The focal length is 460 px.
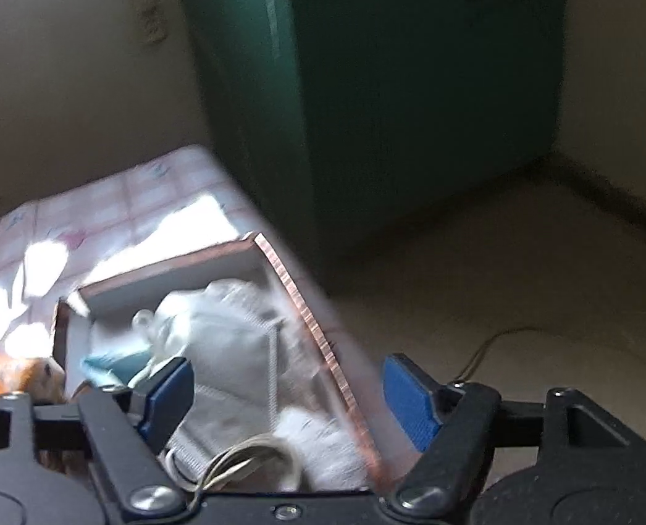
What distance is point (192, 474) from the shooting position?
0.722ft

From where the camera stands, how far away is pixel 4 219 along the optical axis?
52.2 cm

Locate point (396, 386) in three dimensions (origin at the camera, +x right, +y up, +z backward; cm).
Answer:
(2.0, -3.3, -11.8)

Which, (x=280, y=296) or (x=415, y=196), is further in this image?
(x=415, y=196)

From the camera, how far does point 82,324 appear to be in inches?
14.02

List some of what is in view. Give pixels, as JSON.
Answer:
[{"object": "coiled pale cable", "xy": [249, 461]}]

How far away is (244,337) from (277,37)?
0.571 m

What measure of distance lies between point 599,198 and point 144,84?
1270 millimetres

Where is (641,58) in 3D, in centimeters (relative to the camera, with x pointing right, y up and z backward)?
(76.1, 47.0, -80.9)

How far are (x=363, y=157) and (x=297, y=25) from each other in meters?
0.277

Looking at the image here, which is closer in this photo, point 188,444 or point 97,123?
point 188,444

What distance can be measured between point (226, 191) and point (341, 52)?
33.6cm

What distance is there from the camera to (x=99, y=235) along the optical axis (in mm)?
474

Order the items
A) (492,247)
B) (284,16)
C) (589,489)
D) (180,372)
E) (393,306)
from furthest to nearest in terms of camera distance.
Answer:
(492,247), (393,306), (284,16), (180,372), (589,489)

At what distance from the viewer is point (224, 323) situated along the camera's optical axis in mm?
275

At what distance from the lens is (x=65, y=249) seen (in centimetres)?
45.8

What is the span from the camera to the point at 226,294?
31.7 centimetres

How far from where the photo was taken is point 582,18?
2.895 ft
